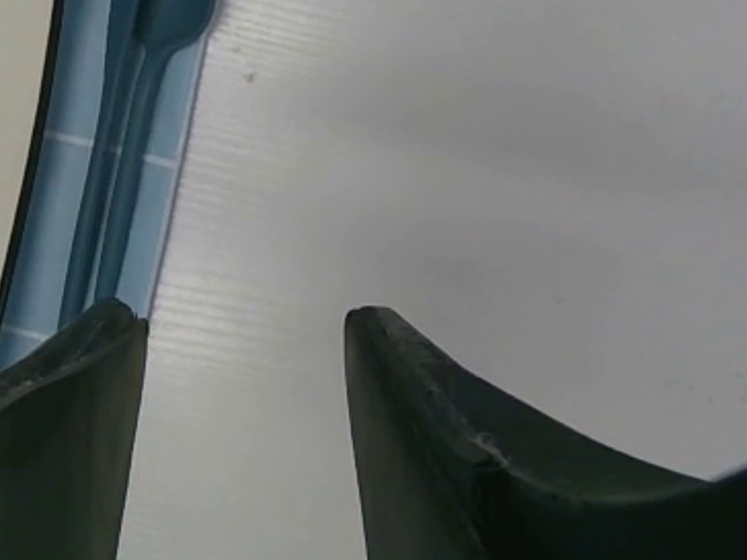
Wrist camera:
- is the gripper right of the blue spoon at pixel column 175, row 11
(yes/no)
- yes
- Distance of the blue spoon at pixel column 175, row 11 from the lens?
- roughly 292 millimeters
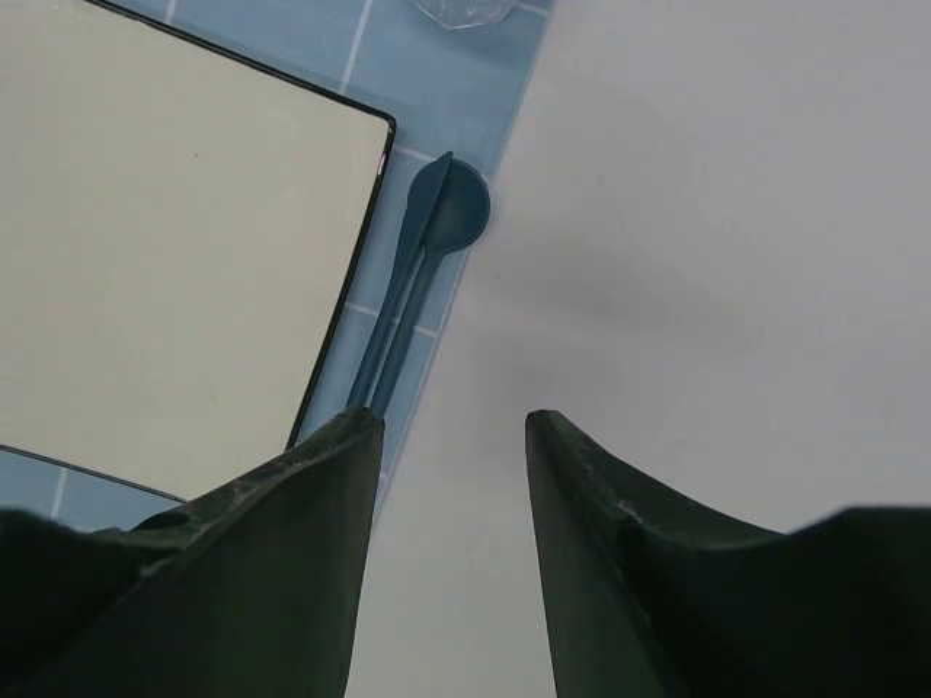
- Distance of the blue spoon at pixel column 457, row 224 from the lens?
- roughly 280 millimeters
